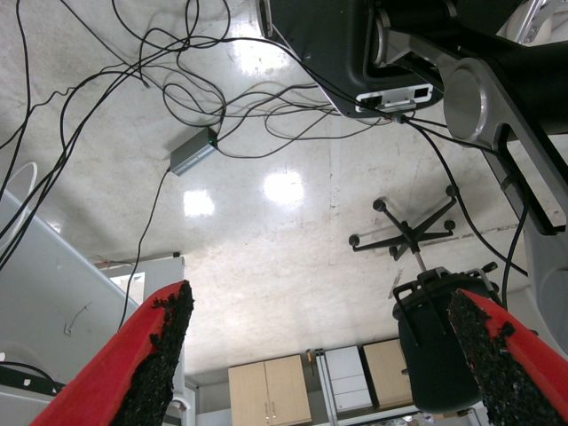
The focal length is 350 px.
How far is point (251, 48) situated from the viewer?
109.6 centimetres

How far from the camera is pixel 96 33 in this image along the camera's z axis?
3.221ft

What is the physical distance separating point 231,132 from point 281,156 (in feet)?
0.839

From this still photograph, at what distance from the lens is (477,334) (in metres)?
0.086

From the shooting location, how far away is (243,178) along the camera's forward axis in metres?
1.576

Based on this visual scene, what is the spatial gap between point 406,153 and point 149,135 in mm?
1122

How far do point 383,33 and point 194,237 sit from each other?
1458 millimetres

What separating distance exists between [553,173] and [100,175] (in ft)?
4.933

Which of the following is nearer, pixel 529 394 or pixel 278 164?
pixel 529 394

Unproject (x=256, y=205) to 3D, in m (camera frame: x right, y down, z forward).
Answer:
(-0.170, -0.054, 1.747)

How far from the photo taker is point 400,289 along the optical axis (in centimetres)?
187.7

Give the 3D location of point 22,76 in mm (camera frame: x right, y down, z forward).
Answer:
(-815, -426, 1042)

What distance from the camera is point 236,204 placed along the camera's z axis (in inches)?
67.53

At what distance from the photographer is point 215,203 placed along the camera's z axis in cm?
168.7

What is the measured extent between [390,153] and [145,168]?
3.532ft

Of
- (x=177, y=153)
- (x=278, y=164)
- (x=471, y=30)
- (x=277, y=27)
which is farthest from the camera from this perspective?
(x=278, y=164)

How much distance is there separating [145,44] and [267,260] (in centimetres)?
147.9

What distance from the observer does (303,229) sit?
200.2 centimetres

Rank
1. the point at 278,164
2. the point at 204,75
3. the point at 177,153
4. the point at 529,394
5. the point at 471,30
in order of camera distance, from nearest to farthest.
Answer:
the point at 529,394
the point at 471,30
the point at 204,75
the point at 177,153
the point at 278,164

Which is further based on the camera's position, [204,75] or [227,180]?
[227,180]

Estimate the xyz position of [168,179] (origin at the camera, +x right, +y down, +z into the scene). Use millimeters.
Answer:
(-531, -159, 1504)

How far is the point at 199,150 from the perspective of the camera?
126.2 centimetres

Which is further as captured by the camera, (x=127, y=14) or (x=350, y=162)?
(x=350, y=162)
